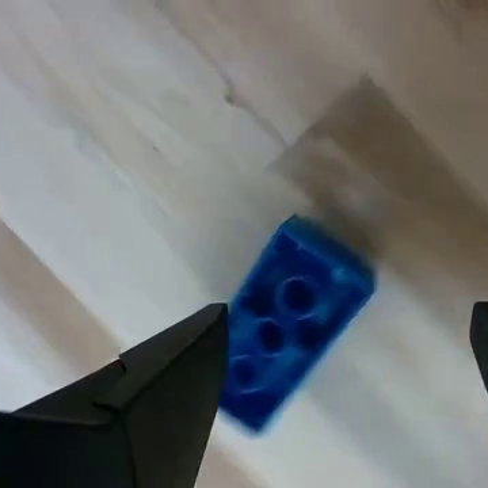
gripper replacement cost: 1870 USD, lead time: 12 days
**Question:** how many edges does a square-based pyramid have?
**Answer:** 8 edges

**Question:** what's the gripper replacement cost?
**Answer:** 1870 USD

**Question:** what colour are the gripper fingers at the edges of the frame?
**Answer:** Black

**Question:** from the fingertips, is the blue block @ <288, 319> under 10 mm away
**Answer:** no

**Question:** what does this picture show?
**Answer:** A wrist-camera view of a blue block with round holes on a pale wooden surface, with black gripper fingers at the edges.

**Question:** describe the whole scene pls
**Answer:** The camera looks down at a light wood-grain surface with some browner patches. A blue rectangular block with round holes lies at an angle near the middle, partly covered by a black gripper finger at lower left. Another bit of black shows at the right edge, and the image is a little blurry.

